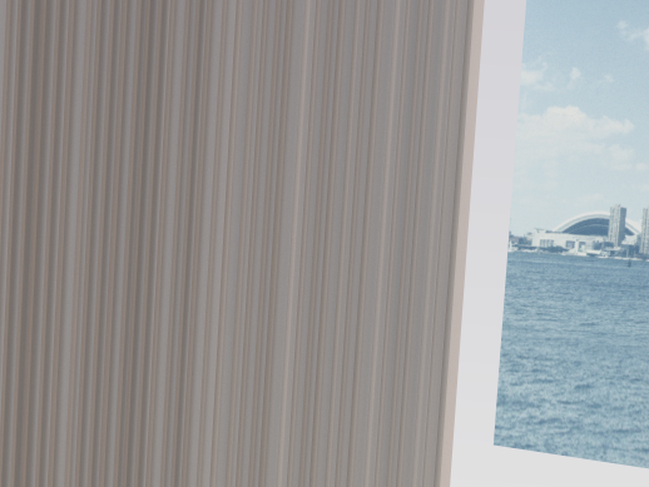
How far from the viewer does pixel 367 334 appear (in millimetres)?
2641

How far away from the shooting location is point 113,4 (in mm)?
2625

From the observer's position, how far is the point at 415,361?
8.67 ft

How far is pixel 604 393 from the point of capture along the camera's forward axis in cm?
3188

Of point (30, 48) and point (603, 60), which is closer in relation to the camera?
point (30, 48)

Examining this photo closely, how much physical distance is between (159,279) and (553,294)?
31.1 metres

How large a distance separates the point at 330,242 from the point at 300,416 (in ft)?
1.38

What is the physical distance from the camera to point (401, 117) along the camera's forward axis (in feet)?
8.58

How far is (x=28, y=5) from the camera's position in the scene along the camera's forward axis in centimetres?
265

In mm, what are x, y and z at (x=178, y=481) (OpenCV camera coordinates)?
(-345, 565, 2647)

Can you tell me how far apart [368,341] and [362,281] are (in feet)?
0.49

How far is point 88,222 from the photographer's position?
2631 millimetres

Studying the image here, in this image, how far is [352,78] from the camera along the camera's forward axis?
8.58 ft

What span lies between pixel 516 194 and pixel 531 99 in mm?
2875

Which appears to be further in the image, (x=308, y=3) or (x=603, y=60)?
(x=603, y=60)

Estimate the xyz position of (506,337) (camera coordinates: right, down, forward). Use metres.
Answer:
(5.56, 2.86, 33.52)

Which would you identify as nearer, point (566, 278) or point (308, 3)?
point (308, 3)

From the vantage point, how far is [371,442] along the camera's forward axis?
2.62 m

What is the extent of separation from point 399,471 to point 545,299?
102ft

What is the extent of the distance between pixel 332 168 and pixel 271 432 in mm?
641

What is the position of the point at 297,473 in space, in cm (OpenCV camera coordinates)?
(-7, 55, 265)
